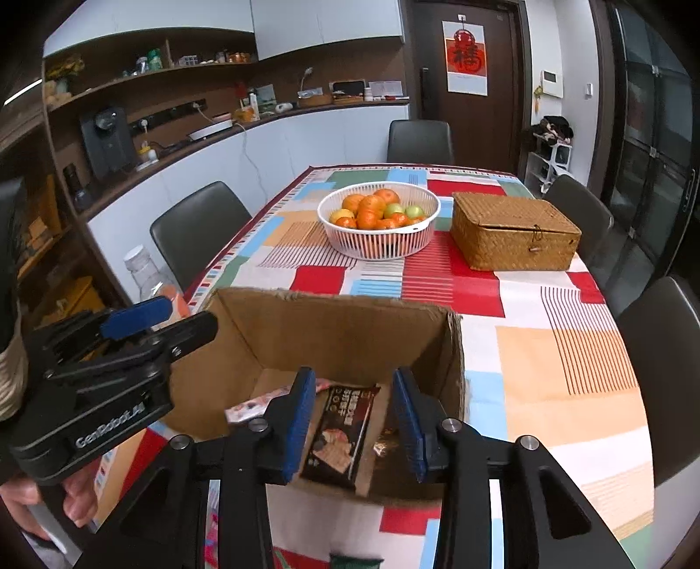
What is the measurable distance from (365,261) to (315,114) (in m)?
1.647

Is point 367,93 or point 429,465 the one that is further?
point 367,93

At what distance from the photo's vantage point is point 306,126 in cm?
162.8

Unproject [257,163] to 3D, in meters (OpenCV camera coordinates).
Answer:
(-0.591, -0.846, 1.430)

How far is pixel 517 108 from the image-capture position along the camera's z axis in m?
1.474

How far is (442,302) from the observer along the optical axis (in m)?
0.416

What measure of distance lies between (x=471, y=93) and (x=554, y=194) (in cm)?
162.7

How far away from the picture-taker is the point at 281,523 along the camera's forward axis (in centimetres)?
20.9

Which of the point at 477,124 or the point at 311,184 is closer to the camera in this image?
the point at 311,184

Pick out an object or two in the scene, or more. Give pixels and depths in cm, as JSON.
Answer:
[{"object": "open cardboard box", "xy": [333, 333], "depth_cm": 25.7}, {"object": "patterned tablecloth", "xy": [547, 350], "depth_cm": 32.2}, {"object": "dark snack packet", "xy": [341, 433], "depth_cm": 26.3}, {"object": "foil-wrapped candy", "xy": [387, 442], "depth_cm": 25.7}]

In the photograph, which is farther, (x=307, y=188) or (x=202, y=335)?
(x=307, y=188)

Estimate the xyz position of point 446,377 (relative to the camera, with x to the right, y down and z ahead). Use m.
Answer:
(0.077, 0.062, 0.209)

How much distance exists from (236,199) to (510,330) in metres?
0.963

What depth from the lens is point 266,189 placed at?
158.5 centimetres

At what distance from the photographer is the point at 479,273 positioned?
456 millimetres

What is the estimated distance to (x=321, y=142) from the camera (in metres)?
1.709

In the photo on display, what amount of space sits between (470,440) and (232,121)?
168.6 centimetres

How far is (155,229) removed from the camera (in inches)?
25.57
